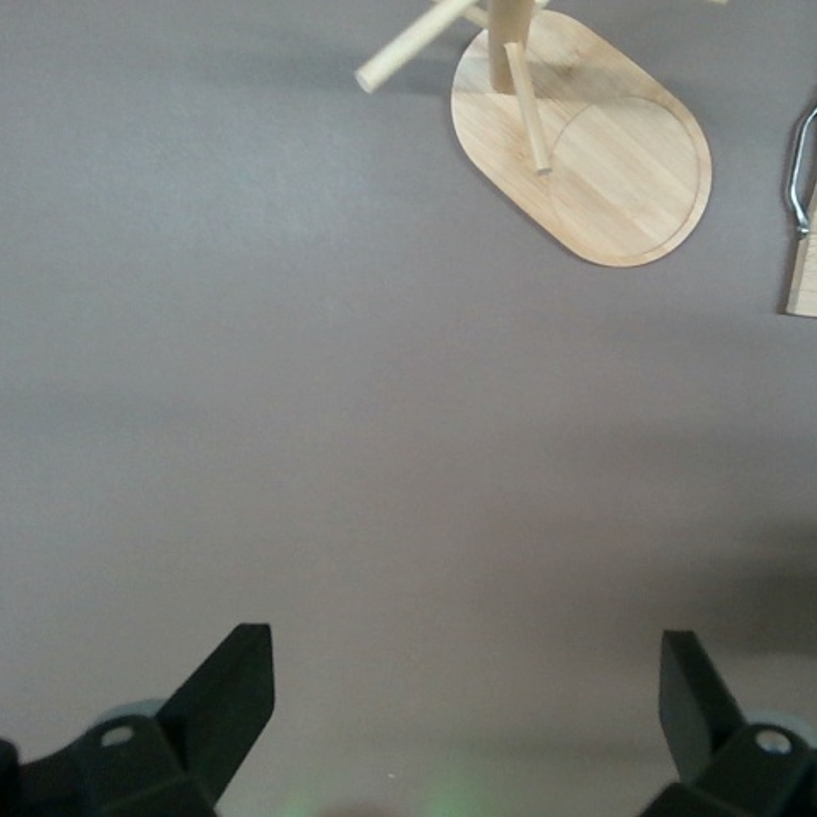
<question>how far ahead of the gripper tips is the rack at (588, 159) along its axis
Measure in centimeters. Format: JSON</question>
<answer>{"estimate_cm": 37}</answer>
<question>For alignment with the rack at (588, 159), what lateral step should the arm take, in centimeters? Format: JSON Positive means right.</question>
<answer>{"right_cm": 7}</answer>
